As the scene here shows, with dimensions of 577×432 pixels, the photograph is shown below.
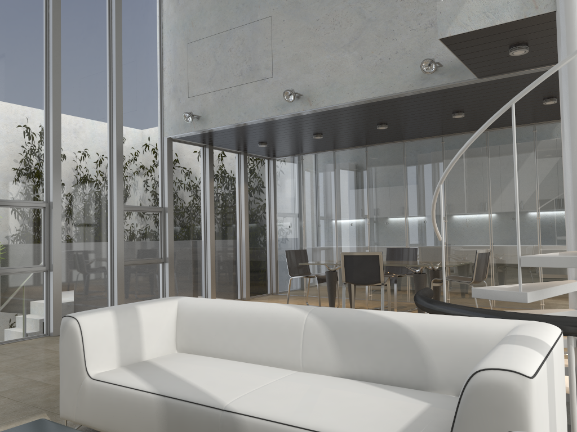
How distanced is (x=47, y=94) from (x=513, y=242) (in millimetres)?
6682

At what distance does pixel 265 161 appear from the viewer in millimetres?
9837

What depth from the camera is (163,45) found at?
25.2 ft

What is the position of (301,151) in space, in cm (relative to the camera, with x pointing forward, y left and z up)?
(919, -23, 119)

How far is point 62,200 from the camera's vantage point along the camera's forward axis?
6.27 m

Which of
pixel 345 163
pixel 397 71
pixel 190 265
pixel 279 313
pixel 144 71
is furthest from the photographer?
pixel 345 163

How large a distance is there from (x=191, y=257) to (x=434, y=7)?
16.7 feet

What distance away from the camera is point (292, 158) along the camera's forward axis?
31.5 ft

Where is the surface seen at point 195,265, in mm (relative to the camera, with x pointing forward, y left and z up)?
(8141, 1519, -803)

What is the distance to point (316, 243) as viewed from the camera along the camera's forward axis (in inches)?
365

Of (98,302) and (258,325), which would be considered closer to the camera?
(258,325)

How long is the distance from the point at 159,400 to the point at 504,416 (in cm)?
163

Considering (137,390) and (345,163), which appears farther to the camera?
(345,163)

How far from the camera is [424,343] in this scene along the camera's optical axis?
246cm

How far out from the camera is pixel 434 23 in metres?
5.31

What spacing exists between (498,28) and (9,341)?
19.2ft

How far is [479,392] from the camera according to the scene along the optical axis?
64.0 inches

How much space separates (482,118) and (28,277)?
242 inches

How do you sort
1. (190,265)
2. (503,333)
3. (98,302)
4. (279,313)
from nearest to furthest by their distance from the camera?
(503,333), (279,313), (98,302), (190,265)

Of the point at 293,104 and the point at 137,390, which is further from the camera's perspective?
the point at 293,104

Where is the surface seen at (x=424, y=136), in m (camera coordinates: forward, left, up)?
(8.05, -2.19, 1.28)

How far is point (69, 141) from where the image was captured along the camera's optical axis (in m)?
6.38

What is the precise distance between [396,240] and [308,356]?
19.3 ft
